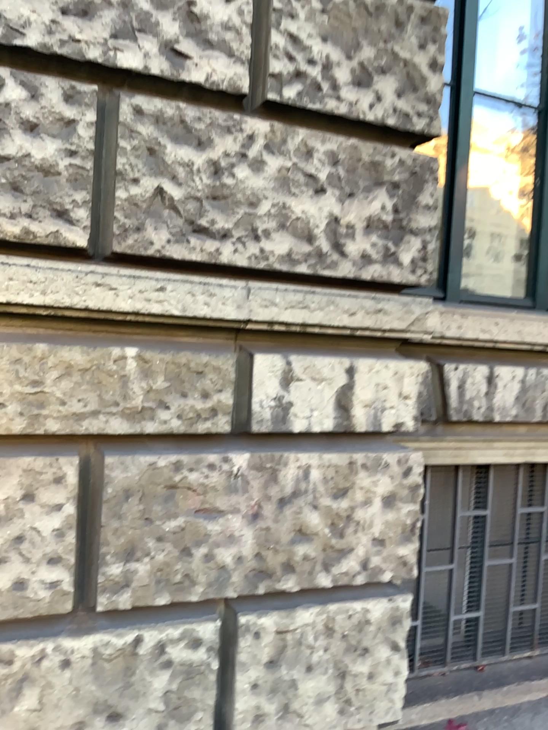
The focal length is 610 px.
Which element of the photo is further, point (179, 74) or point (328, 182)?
point (328, 182)

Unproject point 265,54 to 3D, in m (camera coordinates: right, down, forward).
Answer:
(-0.02, -0.92, 1.85)

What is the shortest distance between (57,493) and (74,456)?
11 cm

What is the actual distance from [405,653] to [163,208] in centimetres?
205

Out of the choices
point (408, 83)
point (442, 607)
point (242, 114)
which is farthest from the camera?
point (442, 607)

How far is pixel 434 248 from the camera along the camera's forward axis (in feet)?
6.96

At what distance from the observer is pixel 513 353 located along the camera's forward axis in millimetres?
2689

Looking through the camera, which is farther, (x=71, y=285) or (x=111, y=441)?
(x=111, y=441)

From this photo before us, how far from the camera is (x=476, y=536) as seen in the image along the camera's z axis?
2.89 metres

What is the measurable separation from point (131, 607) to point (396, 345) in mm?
1314

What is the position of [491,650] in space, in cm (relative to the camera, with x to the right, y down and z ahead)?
(105, 141, 293)

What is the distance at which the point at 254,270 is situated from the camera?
188 centimetres

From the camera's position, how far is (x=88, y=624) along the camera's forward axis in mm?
1724

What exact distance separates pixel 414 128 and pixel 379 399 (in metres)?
0.92

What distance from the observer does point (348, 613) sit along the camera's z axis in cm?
205

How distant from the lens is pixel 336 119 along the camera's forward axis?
198 cm

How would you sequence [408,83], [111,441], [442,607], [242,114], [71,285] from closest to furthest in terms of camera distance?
[71,285] < [111,441] < [242,114] < [408,83] < [442,607]

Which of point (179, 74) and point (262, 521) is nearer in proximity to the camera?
point (179, 74)

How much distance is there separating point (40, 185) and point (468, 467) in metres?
2.18

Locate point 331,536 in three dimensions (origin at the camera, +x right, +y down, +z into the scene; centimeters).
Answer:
(19, 59, 201)

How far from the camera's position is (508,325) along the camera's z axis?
8.38 feet

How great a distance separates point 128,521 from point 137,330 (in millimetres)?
553

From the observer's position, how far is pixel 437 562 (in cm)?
282
